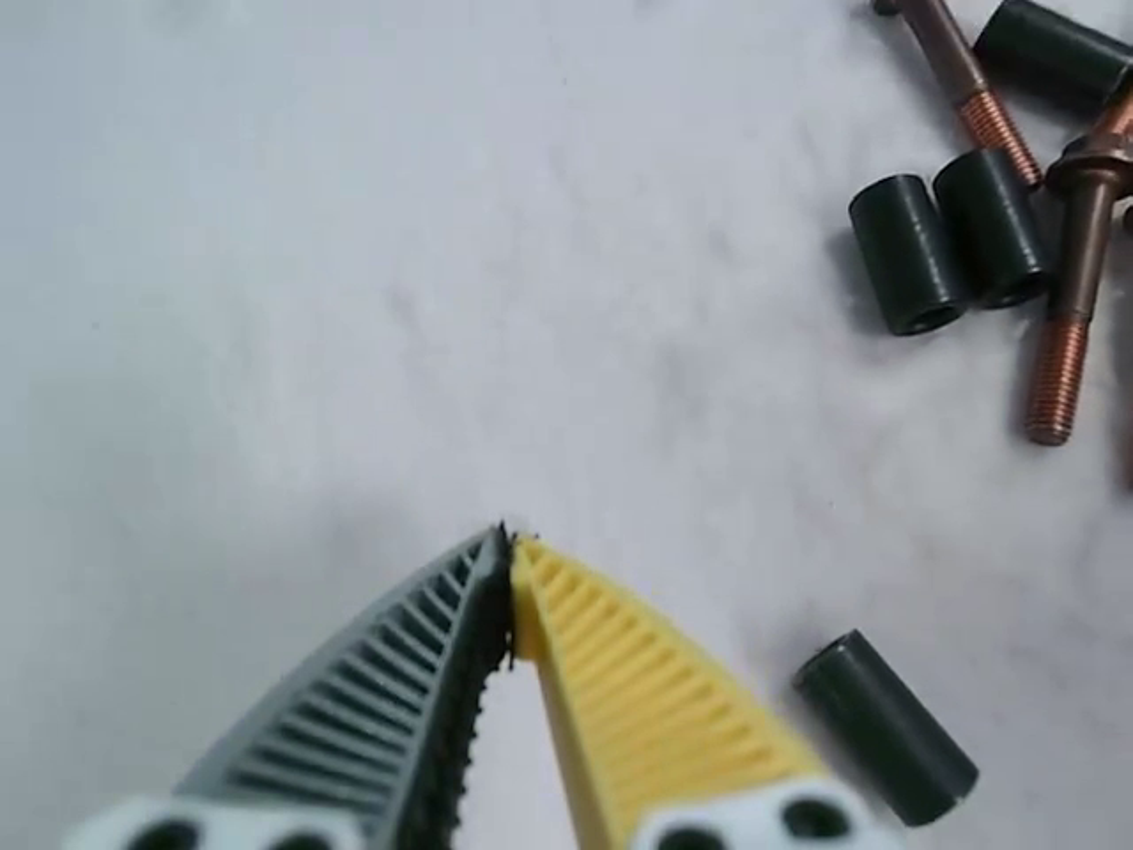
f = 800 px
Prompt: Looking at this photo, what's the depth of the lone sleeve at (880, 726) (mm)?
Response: 152 mm

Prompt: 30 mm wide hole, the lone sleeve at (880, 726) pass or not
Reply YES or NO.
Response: YES

